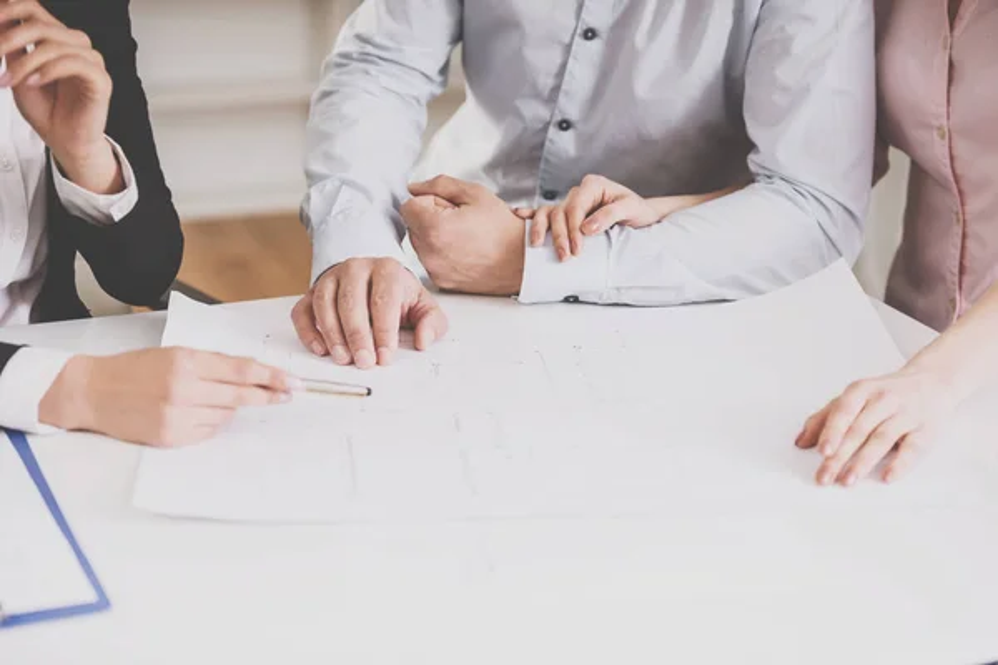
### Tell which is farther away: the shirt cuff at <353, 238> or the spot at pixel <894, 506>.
The shirt cuff at <353, 238> is farther.

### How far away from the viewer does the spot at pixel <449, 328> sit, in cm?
Its depth is about 156.4 centimetres.

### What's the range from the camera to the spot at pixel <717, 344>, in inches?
60.7 inches from the camera.

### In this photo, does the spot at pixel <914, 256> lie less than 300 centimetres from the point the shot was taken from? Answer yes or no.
yes

